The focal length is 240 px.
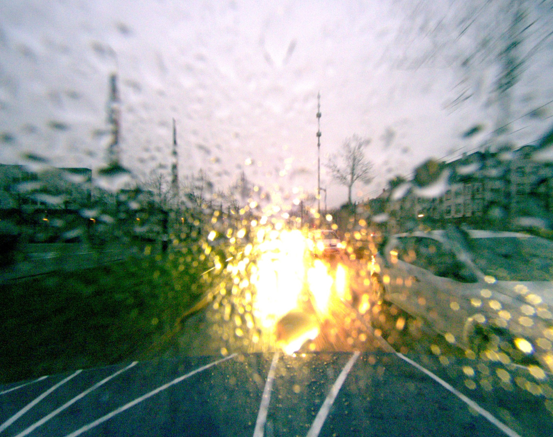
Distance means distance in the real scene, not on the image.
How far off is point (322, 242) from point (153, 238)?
118 feet

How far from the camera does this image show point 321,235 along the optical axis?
14528mm

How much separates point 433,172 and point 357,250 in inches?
2109

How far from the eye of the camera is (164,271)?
9.44 m

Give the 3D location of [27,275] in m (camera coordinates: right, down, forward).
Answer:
(-9.24, 2.13, 8.74)

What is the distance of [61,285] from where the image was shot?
6.94 m

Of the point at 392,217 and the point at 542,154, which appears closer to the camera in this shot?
the point at 542,154

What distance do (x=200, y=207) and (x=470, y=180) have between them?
51.2 meters

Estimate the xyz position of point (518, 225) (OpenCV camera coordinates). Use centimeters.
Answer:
(4663, 144, 4536)

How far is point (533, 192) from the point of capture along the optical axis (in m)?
44.3

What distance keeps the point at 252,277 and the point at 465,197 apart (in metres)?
55.4

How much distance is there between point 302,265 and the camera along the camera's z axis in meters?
11.3

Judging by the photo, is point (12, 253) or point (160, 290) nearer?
point (160, 290)

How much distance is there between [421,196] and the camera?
62.6 m

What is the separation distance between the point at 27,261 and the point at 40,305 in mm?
10879

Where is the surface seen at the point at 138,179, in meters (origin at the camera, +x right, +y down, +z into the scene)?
(-20.76, -5.71, 36.27)

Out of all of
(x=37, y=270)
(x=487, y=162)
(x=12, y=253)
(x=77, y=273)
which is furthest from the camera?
(x=487, y=162)

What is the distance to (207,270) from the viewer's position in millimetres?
9310

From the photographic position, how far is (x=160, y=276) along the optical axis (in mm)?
8229

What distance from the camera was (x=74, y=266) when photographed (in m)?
11.4

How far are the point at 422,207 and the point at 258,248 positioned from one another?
56861 millimetres

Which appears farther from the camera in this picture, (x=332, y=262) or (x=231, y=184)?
(x=231, y=184)

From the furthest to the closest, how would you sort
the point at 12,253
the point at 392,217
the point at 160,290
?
1. the point at 392,217
2. the point at 12,253
3. the point at 160,290
